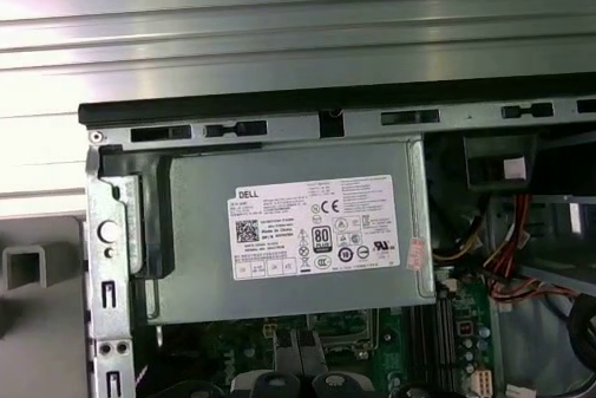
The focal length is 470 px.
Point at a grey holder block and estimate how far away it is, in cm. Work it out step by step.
Position in the image: (48, 265)
Opposite edges: (2, 268), (75, 263)
Span in pixels = sqrt((75 - 2)^2 + (268 - 263)^2) = 73 px
Actual span ≈ 5.2 cm
Distance from the camera = focal length * actual span / span in pixels = 470 * 5.2 / 73 = 33.5 cm
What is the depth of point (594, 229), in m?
0.363
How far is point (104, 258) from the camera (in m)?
0.199
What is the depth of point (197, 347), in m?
0.334
